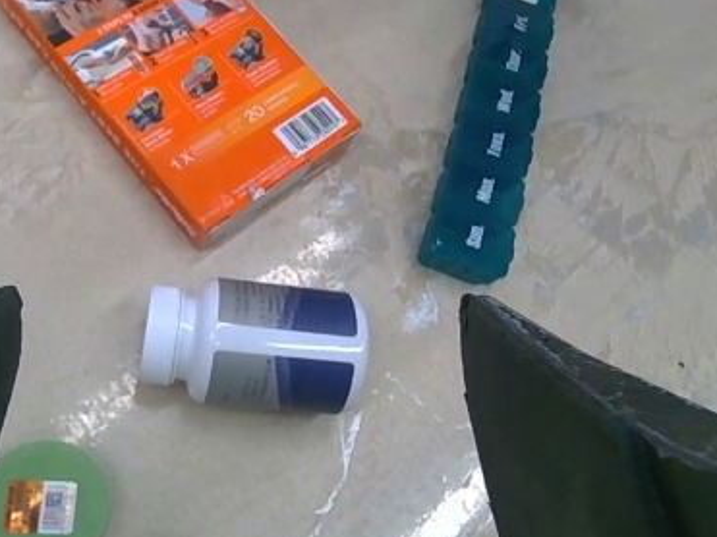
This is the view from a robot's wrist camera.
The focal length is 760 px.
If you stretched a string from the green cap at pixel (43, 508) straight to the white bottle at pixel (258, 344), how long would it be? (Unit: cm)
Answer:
9.9 cm
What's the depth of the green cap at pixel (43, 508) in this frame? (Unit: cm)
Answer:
27.5 cm
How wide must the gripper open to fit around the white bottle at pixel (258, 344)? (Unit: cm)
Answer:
4.9 cm
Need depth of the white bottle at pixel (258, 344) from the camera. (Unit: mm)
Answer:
285 mm
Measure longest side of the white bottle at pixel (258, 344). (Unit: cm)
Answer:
8.7 cm
